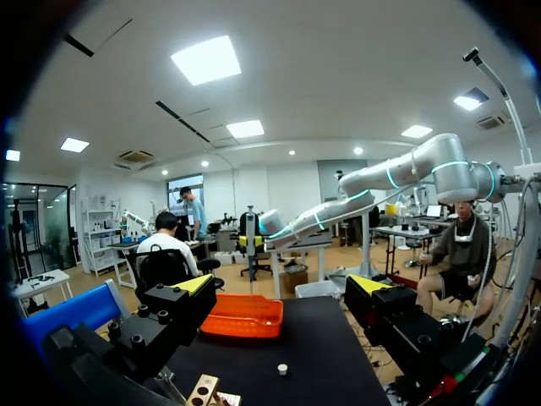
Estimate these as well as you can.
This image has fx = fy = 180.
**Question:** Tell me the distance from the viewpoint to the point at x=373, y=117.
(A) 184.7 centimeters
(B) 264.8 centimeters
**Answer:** B

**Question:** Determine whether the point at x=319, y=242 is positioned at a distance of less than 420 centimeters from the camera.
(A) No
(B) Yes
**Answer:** B

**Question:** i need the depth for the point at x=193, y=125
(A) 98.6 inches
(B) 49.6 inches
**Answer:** A

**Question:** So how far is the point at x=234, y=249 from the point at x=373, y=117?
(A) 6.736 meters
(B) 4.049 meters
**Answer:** B

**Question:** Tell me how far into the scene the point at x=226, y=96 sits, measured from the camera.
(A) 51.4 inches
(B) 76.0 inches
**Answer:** B

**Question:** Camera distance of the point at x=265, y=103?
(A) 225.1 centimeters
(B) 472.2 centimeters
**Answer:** A

